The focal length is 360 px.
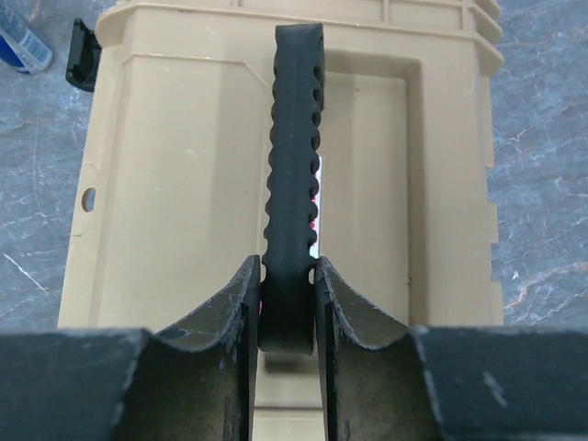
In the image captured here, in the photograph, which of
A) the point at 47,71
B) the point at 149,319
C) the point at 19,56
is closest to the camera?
the point at 149,319

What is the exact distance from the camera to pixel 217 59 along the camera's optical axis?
19.7 centimetres

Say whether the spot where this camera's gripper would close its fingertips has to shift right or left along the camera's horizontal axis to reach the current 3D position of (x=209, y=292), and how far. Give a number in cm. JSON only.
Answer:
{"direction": "left", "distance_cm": 3.9}

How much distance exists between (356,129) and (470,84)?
70mm

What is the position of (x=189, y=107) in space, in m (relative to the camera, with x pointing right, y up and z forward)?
(-0.055, 0.061, 0.192)

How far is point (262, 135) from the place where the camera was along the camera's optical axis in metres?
0.19

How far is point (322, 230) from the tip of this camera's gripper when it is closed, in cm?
4.9

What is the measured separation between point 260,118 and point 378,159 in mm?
69

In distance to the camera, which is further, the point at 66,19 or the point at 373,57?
the point at 66,19

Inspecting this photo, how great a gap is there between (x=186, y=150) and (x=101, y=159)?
2.00 inches

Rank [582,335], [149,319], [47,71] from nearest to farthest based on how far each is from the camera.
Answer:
1. [582,335]
2. [149,319]
3. [47,71]

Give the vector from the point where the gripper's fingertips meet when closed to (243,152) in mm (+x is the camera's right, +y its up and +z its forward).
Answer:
(-23, 54, 39)

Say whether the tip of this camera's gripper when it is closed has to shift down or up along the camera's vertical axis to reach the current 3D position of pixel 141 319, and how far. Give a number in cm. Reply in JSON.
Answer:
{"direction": "down", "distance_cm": 3.1}

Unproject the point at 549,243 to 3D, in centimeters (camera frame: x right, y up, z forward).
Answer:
(29.5, -2.4, 40.9)

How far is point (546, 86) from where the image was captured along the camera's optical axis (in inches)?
17.47

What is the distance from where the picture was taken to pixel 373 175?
20.0 cm

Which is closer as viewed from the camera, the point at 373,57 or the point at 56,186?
the point at 373,57

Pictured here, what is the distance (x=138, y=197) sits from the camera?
18.4 cm

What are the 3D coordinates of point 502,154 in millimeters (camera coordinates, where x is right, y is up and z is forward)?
(251, 80, 427)

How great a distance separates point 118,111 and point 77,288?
0.10 metres

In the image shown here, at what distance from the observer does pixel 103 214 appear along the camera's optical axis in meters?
0.19

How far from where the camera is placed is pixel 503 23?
45.9 centimetres

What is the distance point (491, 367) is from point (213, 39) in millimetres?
211

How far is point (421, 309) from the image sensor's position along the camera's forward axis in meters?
0.18

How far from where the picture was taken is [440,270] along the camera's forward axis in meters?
0.18

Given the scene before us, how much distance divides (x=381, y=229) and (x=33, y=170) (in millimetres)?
415
